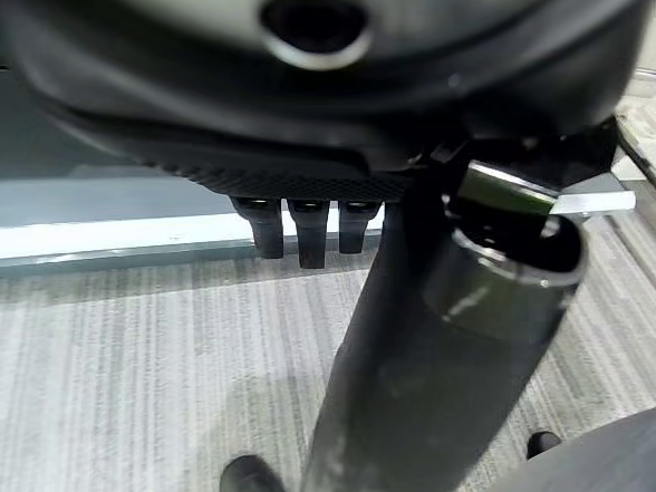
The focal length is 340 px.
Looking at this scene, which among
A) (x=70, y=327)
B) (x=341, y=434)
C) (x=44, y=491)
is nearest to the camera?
(x=341, y=434)

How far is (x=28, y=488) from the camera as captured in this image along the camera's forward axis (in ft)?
1.290

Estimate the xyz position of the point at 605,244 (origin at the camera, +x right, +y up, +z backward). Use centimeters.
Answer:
(66.4, 0.3, -77.9)

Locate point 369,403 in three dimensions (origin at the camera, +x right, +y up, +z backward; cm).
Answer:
(1.0, -3.7, -7.7)

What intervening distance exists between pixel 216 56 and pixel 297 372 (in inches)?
20.21

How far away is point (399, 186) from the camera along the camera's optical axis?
0.236 ft

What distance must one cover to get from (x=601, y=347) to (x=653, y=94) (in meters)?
0.708

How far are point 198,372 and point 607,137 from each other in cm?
53.2

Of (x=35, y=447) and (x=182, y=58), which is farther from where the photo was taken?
(x=35, y=447)

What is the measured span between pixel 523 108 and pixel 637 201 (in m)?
1.167

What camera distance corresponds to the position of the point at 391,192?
75mm

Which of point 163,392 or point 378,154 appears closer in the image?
point 378,154

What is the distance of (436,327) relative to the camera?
0.059m

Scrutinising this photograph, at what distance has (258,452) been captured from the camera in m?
0.451

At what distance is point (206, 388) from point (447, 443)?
48.1 cm

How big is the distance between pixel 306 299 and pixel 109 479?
1.111 feet

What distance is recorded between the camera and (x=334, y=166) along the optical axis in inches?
2.55

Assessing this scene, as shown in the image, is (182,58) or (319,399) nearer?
(182,58)

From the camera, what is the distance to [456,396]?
64mm

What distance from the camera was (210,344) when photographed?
514 mm

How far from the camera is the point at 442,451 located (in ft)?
0.242

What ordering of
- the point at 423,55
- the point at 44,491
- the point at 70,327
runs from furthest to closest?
the point at 70,327 → the point at 44,491 → the point at 423,55

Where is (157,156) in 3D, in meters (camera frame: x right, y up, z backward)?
(-0.030, 0.016, -0.063)
